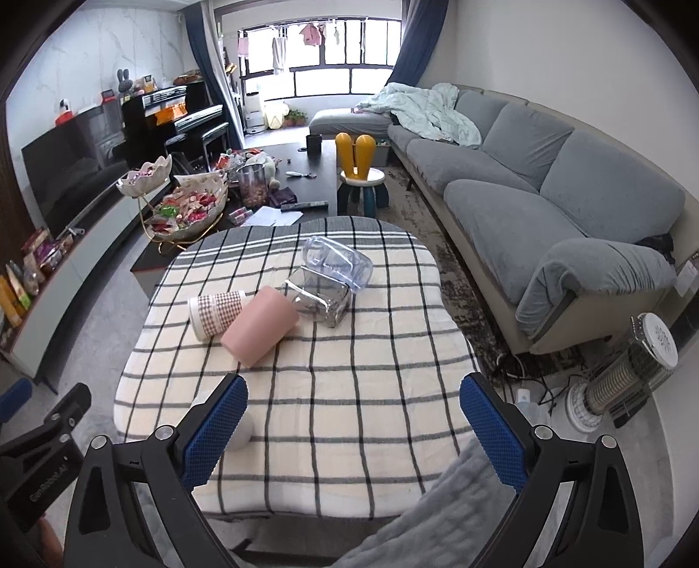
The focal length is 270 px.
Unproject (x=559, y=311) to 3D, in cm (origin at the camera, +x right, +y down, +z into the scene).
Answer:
(50.2, 2.6, 51.6)

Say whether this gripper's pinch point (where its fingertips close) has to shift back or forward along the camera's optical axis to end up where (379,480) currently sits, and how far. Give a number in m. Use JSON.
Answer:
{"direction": "forward", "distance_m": 0.131}

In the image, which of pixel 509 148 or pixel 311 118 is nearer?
pixel 509 148

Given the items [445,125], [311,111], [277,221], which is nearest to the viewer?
[277,221]

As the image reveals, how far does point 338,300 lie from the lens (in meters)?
0.389

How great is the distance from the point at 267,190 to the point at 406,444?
2.871 ft

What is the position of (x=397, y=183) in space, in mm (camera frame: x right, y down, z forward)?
(343, -907, 1934)

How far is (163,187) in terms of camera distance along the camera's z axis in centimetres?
174.3

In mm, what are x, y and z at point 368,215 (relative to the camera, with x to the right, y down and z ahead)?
(87, -497, 1514)

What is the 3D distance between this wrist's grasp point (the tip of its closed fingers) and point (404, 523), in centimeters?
22.0

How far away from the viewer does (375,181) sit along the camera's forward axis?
1.395 meters

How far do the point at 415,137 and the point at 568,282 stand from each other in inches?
61.84

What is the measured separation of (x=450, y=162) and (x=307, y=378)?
4.307 feet

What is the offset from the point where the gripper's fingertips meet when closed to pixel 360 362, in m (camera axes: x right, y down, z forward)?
(0.009, 0.051, 0.242)

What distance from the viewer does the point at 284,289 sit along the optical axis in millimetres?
424

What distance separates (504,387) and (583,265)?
0.551 metres

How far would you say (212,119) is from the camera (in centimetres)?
221.0

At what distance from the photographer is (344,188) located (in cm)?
147.4

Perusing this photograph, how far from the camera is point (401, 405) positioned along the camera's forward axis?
32.7cm

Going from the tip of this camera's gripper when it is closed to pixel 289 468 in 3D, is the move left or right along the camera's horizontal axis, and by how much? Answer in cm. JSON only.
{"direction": "left", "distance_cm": 7.6}

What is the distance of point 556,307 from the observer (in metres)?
0.523

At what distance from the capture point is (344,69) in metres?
3.243

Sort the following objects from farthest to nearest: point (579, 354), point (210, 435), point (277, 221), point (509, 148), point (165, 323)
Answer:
point (509, 148) → point (579, 354) → point (277, 221) → point (165, 323) → point (210, 435)

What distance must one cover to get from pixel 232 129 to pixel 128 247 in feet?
6.491

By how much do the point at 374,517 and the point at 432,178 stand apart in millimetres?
1342

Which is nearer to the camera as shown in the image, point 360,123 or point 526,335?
point 526,335

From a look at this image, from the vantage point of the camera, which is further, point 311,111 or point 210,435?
point 311,111
